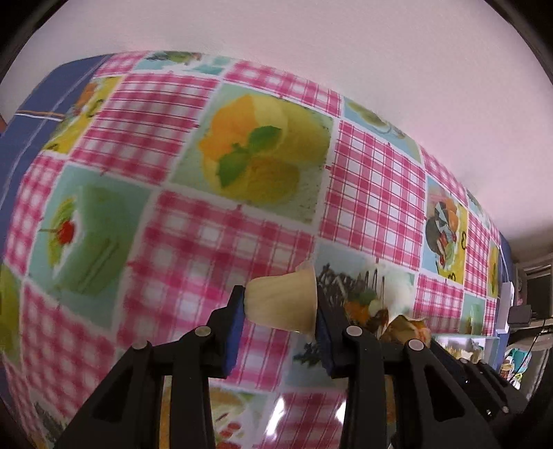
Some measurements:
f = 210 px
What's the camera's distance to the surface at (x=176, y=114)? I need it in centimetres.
14.8 cm
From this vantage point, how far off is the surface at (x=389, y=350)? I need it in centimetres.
6.6 cm
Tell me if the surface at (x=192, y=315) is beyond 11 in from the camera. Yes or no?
no
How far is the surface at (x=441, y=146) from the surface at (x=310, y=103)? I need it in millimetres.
190 mm
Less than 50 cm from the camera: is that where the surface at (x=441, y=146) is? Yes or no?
yes
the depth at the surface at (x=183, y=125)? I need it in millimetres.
148 mm
